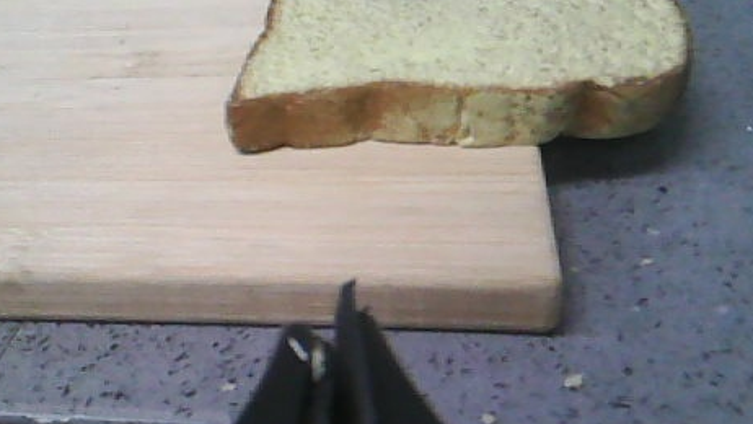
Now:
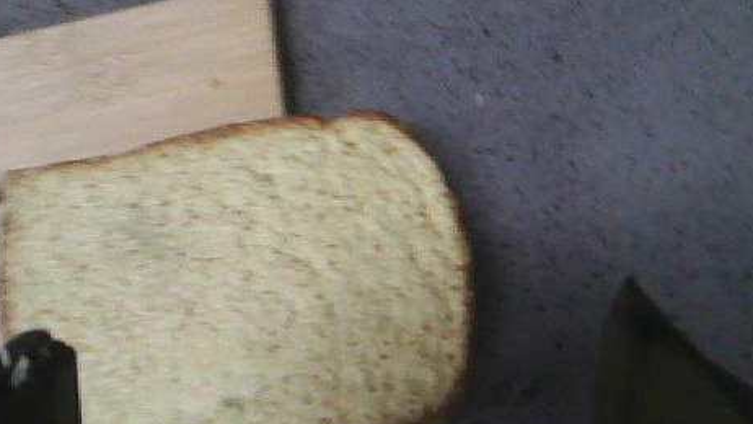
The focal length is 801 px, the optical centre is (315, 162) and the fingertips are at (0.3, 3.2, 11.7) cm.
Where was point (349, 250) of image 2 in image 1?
[574, 7]
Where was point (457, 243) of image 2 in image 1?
[675, 15]
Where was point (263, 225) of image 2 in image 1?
out of view
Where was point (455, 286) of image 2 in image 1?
[674, 30]
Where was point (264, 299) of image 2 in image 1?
[496, 19]
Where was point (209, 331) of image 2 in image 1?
[444, 28]
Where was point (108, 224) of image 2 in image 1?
out of view
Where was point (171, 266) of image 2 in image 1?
[417, 3]
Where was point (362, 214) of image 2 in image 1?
out of view
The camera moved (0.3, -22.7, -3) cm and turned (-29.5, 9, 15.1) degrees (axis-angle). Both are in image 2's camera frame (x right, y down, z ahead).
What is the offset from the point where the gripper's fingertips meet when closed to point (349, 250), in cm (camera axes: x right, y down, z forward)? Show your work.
In image 1: (574, 7)
Lens distortion: small
Without the rotation = (574, 7) rotated by (29.5, -9, -15.1) degrees = (370, -569)
Parallax in y = -569 - 250 = -819 px
Pixels from centre = -569 - 162 = -731 px
Depth = (focal length · move down - pixels from centre · move ahead) / parallax = (801 · (-22.7) - (-731) · (-3)) / (-819) = (-18182.7 - 2193) / (-819) = -20375.7 / (-819) = 24.9 cm
Right of the camera = (x - centre x) · depth / focal length = (349 - 315) · 24.9 / 801 = 1.1 cm
Down from the camera = (y - centre y) · depth / focal length = (250 - 162) · 24.9 / 801 = 2.7 cm
Offset = (right, down, depth) - fingertips = (1.1, 2.7, 24.9) - (0.3, 3.2, 11.7) = (0.8, -0.5, 13.2) cm
Between the fingers? no
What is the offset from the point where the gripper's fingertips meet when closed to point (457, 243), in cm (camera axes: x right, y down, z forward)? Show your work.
In image 1: (675, 15)
Lens distortion: small
Without the rotation = (675, 15) rotated by (29.5, -9, -15.1) degrees = (491, -583)
Parallax in y = -583 - 243 = -826 px
Pixels from centre = -583 - 162 = -745 px
Depth = (focal length · move down - pixels from centre · move ahead) / parallax = (801 · (-22.7) - (-745) · (-3)) / (-826) = (-18182.7 - 2235) / (-826) = -20417.7 / (-826) = 24.7 cm
Right of the camera = (x - centre x) · depth / focal length = (457 - 315) · 24.7 / 801 = 4.4 cm
Down from the camera = (y - centre y) · depth / focal length = (243 - 162) · 24.7 / 801 = 2.5 cm
Offset = (right, down, depth) - fingertips = (4.4, 2.5, 24.7) - (0.3, 3.2, 11.7) = (4.1, -0.7, 13.0) cm
Between the fingers? no
